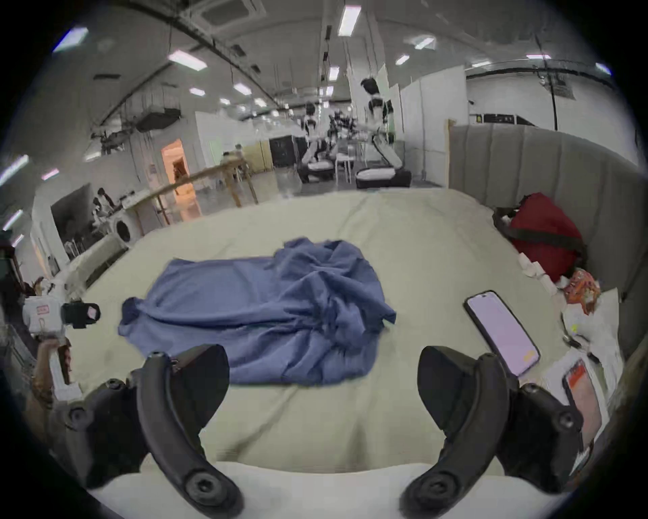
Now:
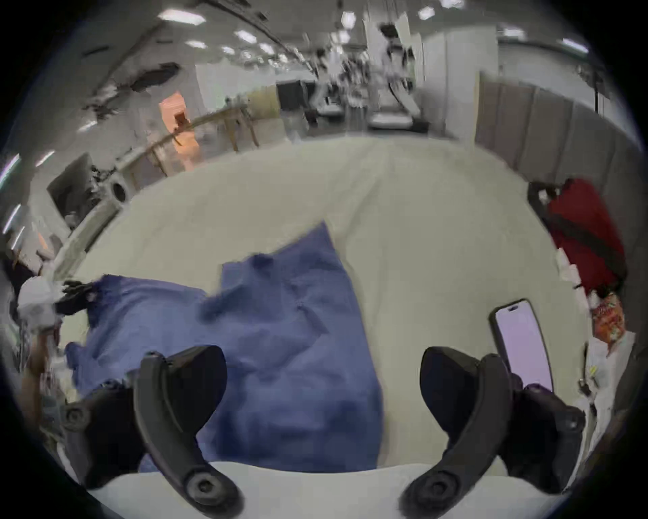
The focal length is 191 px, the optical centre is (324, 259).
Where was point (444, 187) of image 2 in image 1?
[422, 224]
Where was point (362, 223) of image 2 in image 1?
[367, 252]
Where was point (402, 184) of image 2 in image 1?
[391, 225]
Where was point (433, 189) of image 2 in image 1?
[414, 226]
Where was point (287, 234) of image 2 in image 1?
hidden
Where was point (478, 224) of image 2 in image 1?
[448, 243]
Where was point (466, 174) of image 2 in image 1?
[439, 211]
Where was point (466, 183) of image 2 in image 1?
[439, 218]
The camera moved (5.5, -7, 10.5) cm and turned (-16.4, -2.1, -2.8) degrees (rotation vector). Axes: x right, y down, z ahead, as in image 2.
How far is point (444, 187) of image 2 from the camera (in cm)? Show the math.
In image 1: (422, 224)
Lens distortion: too large to triangulate
Depth ≈ 31.9 cm
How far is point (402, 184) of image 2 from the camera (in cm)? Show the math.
In image 1: (391, 225)
Lens distortion: too large to triangulate
Depth ≈ 34.1 cm
